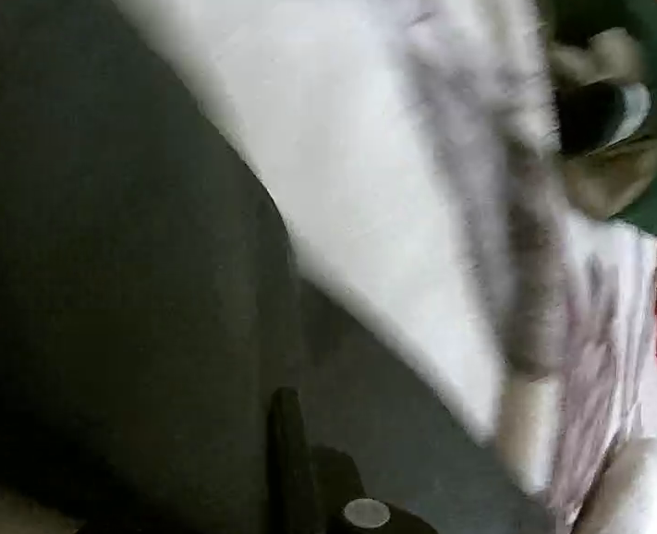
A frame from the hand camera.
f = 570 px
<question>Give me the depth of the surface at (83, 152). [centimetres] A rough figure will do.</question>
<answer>9</answer>
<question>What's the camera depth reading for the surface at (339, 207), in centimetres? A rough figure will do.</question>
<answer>17</answer>
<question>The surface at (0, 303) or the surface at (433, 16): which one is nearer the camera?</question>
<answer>surface at (0, 303)</answer>
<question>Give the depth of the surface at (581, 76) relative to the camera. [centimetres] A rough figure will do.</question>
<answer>32</answer>
